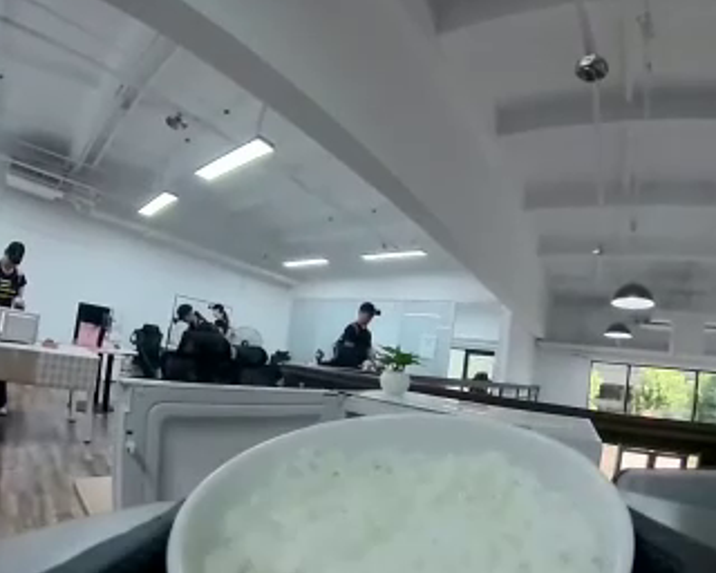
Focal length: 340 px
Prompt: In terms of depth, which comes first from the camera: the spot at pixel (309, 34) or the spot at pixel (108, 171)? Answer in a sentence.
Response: Of the spot at pixel (309, 34) and the spot at pixel (108, 171), the shallower in depth is the spot at pixel (309, 34).

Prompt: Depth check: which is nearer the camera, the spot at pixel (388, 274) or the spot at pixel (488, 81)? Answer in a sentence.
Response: The nearer to the camera, of the spot at pixel (388, 274) and the spot at pixel (488, 81), is the spot at pixel (488, 81).

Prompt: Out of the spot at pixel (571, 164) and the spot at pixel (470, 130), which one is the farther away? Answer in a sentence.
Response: From the camera's viewpoint, the farther of the spot at pixel (571, 164) and the spot at pixel (470, 130) is the spot at pixel (571, 164).

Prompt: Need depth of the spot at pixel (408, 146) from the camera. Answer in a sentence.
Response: The camera sees the spot at pixel (408, 146) at a depth of 7 feet.

